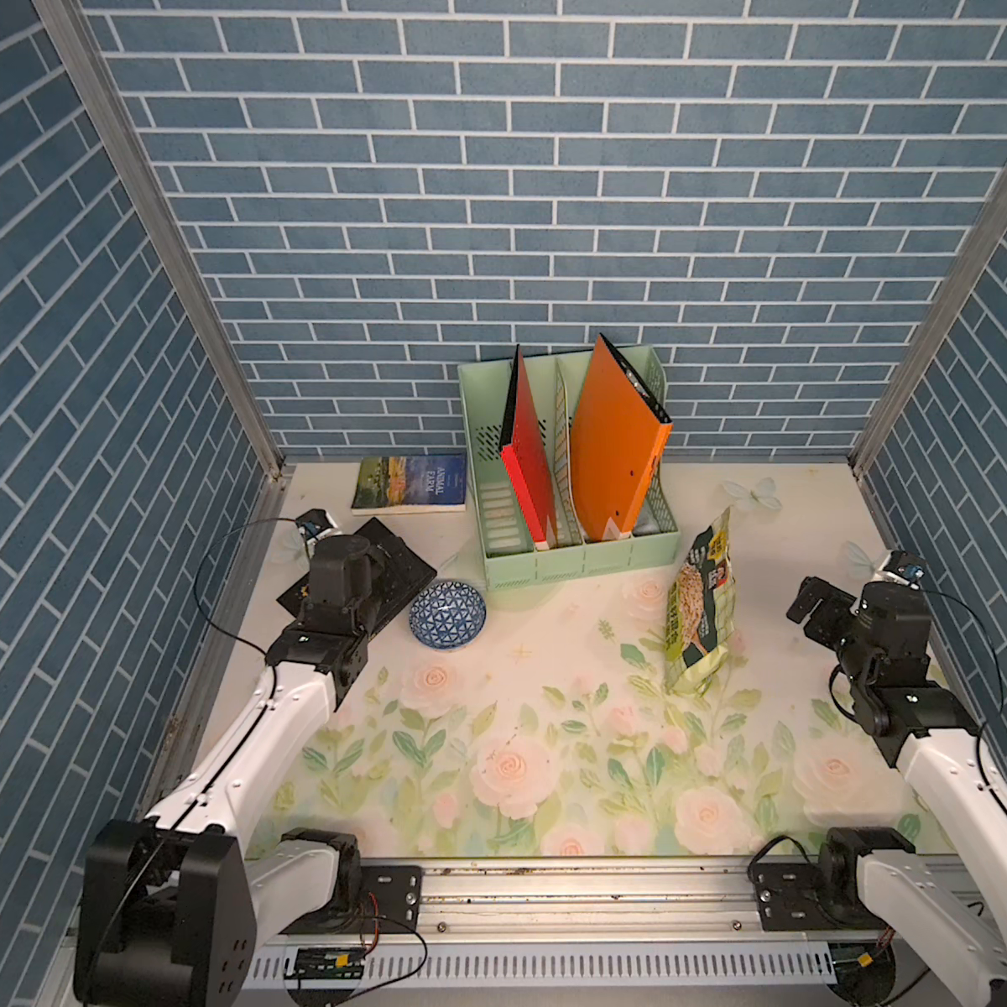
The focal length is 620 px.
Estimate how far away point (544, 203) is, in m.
0.882
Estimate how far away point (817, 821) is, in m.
0.816
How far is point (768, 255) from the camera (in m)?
0.949
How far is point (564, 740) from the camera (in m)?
0.879
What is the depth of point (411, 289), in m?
0.985
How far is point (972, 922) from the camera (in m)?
0.537
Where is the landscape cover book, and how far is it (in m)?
(385, 484), 1.180 m
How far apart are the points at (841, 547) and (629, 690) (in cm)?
48.9
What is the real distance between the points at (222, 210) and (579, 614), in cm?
80.4
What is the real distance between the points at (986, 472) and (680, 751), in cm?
62.3
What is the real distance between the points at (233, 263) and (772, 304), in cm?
85.2
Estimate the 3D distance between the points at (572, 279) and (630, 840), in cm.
81.2
